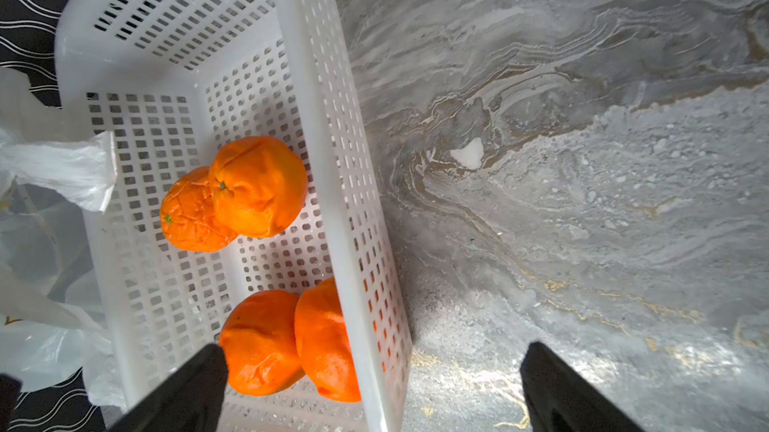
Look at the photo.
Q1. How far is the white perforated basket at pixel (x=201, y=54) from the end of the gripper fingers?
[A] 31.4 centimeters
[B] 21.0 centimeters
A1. A

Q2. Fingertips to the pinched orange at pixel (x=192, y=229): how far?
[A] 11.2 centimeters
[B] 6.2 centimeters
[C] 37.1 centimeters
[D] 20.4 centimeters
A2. D

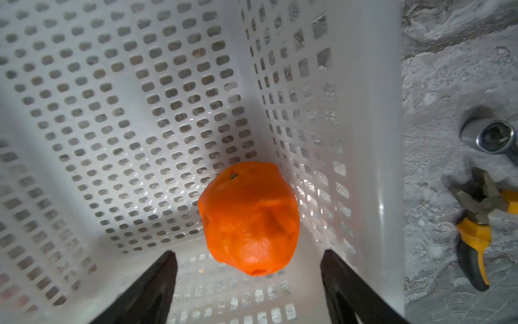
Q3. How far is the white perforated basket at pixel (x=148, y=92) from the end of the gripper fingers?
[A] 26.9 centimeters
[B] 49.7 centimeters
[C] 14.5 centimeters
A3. C

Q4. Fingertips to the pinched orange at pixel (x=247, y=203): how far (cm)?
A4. 2.9 centimeters

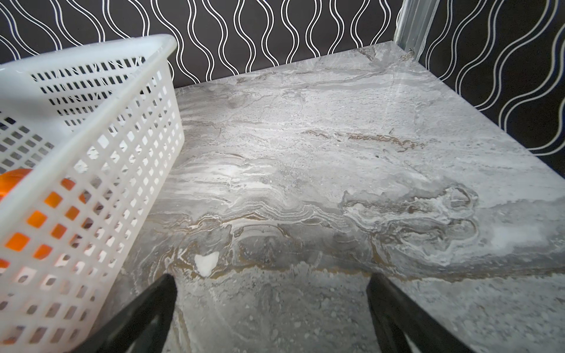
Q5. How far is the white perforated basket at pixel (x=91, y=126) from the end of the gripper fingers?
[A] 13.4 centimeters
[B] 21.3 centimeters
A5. A

